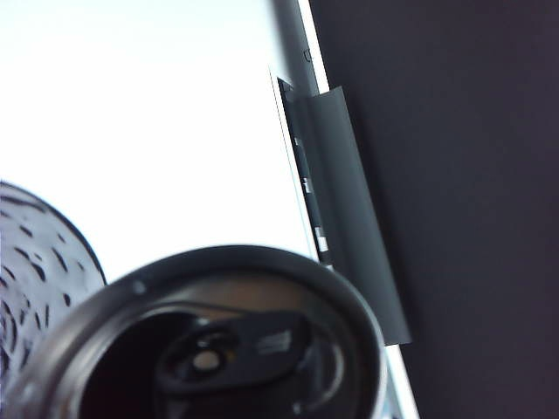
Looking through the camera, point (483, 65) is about 49.6 centimetres away.
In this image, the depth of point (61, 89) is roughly 24.2 centimetres.
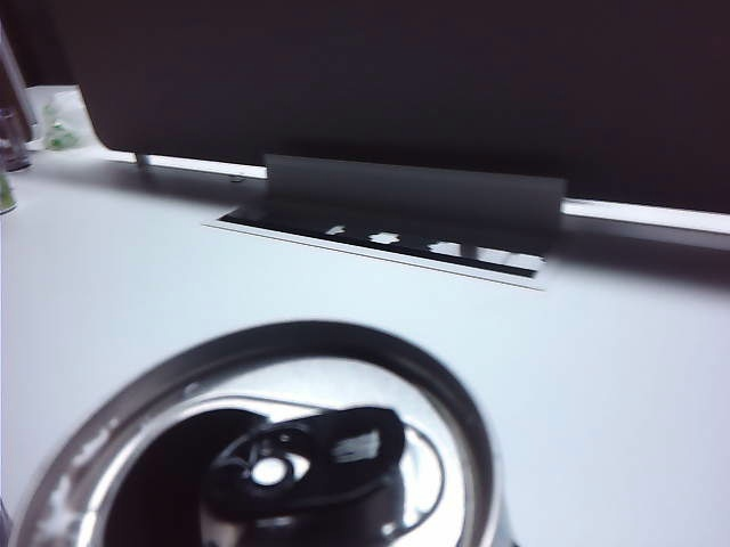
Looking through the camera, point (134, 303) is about 44.6 centimetres away.
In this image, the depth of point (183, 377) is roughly 33.0 centimetres.
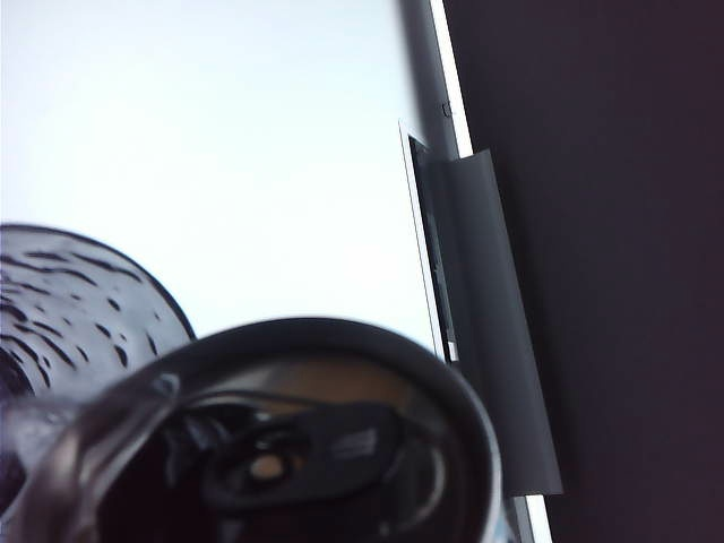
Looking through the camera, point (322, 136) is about 39.3 centimetres away.
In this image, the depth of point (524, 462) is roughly 50.2 centimetres.
